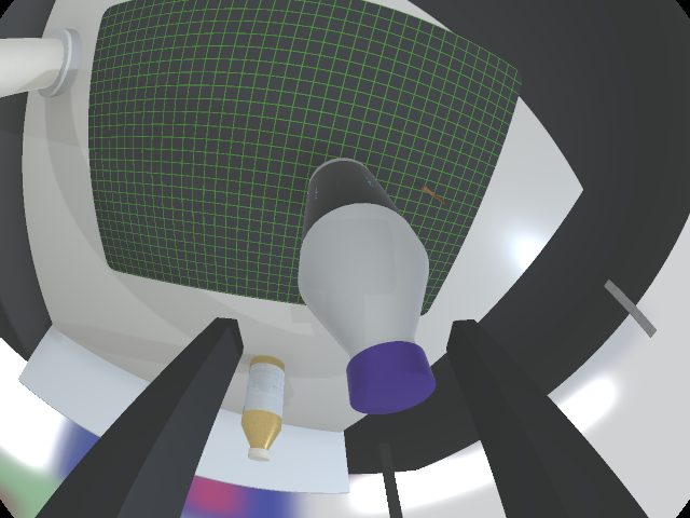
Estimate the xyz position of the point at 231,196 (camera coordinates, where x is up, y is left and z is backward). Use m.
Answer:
(0.064, 0.118, -0.249)

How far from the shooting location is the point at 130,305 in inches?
12.41

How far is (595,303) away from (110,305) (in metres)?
3.163

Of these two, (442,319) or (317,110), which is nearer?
(317,110)

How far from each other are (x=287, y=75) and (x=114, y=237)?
295 millimetres

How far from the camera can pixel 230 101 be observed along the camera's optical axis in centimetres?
19.7

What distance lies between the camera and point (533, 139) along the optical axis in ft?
0.775

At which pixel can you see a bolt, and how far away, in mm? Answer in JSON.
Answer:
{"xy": [431, 193], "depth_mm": 262}

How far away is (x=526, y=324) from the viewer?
1.604 metres

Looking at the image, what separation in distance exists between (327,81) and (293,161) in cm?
8.4

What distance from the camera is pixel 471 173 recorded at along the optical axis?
25.7 cm

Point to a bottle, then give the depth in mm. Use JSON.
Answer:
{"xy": [366, 285], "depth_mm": 99}

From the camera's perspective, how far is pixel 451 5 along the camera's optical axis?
0.582 meters

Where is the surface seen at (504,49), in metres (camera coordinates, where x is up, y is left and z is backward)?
(0.840, -0.637, -0.668)

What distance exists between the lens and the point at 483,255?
0.321 meters

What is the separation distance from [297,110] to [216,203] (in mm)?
127

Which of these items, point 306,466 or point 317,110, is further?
point 306,466

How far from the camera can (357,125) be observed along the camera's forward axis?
224 mm

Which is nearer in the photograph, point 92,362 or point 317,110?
point 317,110
